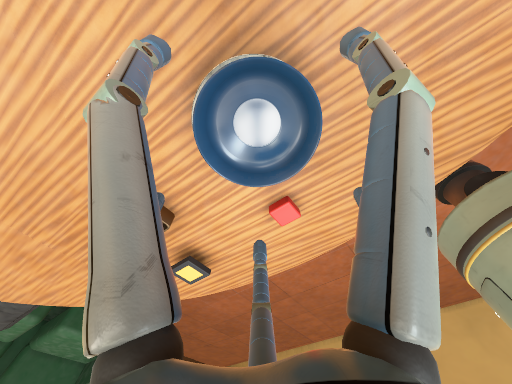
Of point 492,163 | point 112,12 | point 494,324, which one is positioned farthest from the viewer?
point 494,324

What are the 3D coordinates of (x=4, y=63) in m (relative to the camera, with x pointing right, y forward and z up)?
(-0.351, 0.278, 0.179)

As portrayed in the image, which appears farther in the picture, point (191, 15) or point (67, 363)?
point (67, 363)

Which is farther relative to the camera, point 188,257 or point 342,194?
point 188,257

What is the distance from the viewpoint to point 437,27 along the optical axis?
25.7cm

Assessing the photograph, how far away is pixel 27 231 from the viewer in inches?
18.30

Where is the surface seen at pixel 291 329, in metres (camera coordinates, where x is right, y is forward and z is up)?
(0.457, 2.571, -1.770)

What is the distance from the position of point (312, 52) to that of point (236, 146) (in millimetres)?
165

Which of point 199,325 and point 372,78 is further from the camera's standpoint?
point 199,325

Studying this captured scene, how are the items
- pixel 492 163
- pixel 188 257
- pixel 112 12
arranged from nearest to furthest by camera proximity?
pixel 112 12
pixel 188 257
pixel 492 163

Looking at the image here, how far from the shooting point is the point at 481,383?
5.873 feet

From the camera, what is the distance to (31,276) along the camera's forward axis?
56.7 cm

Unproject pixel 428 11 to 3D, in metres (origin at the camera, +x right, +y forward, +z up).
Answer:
(0.214, 0.248, 0.224)

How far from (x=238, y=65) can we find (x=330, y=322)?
2990 millimetres

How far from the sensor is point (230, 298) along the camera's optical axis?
7.000 feet

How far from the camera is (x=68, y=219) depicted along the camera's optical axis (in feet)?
1.456

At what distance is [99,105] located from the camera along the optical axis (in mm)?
58

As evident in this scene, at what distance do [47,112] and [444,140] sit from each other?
654 mm

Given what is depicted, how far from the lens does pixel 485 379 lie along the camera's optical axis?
1791mm

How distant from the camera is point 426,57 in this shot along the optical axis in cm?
27.5

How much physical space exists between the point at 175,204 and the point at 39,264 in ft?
1.505

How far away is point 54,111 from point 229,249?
41.4 cm

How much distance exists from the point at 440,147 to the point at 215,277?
58.7 centimetres
